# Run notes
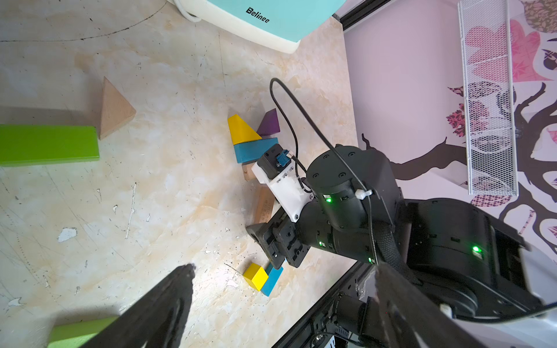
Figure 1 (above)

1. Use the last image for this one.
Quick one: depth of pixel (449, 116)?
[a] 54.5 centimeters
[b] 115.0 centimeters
[a] 54.5 centimeters
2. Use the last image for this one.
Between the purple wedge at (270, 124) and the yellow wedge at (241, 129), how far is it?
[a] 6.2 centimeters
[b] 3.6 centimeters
[a] 6.2 centimeters
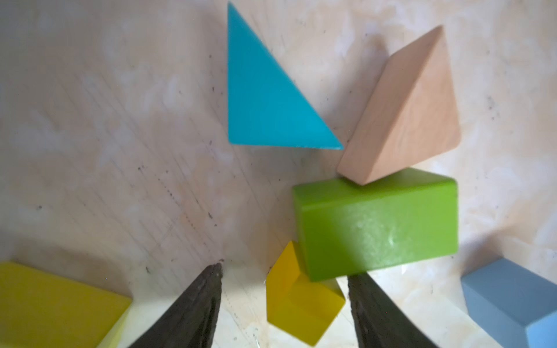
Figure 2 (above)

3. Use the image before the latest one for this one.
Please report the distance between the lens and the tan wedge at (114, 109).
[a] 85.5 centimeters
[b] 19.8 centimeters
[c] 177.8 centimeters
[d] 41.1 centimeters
[b] 19.8 centimeters
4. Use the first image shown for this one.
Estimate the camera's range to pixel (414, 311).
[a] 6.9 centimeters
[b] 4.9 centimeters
[a] 6.9 centimeters
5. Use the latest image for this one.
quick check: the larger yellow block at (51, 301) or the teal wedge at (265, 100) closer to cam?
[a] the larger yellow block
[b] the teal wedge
[b] the teal wedge
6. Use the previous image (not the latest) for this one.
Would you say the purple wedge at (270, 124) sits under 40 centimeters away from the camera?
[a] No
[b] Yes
[b] Yes
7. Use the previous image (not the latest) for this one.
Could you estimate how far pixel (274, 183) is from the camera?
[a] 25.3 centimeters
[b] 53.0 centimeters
[a] 25.3 centimeters
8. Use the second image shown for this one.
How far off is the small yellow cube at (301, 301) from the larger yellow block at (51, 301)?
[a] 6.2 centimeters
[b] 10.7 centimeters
[b] 10.7 centimeters
